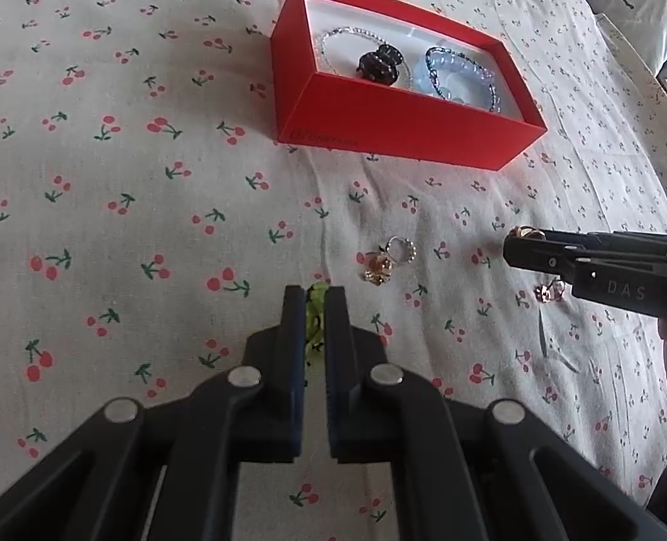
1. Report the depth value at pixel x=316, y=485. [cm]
Close to 15.1 centimetres.
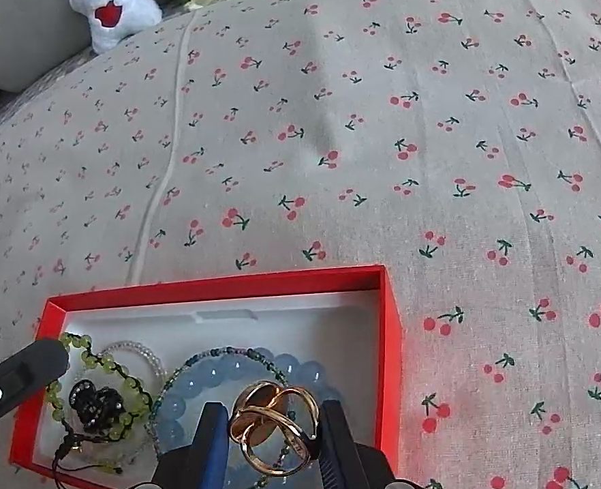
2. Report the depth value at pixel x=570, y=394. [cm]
Close to 14.1 centimetres.
